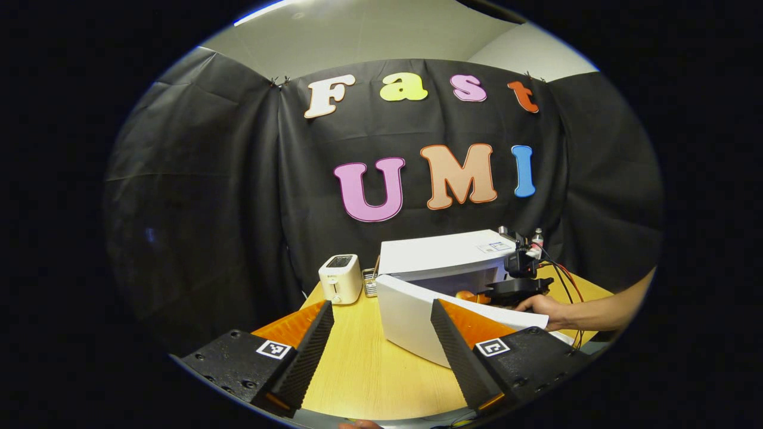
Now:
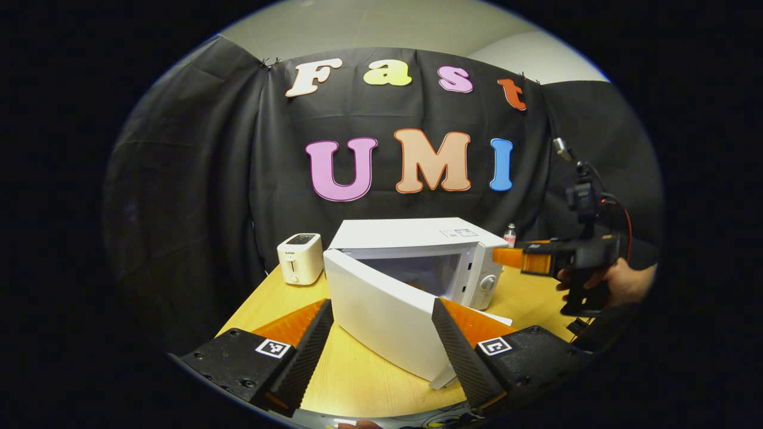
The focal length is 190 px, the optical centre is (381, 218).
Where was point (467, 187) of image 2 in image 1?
[493, 197]
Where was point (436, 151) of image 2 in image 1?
[462, 165]
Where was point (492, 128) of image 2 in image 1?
[511, 136]
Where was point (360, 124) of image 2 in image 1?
[386, 143]
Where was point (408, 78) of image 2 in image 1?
[424, 92]
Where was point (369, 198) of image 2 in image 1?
[402, 216]
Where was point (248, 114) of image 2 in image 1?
[269, 138]
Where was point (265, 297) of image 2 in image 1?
hidden
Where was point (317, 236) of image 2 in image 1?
[354, 257]
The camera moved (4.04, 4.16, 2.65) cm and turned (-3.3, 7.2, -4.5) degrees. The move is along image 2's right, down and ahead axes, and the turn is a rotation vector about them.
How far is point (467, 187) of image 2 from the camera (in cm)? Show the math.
In image 1: (493, 197)
Lens distortion: too large to triangulate
Depth by eye: about 77.4 cm
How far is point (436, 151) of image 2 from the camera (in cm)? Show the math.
In image 1: (462, 165)
Lens distortion: too large to triangulate
Depth by eye: about 73.6 cm
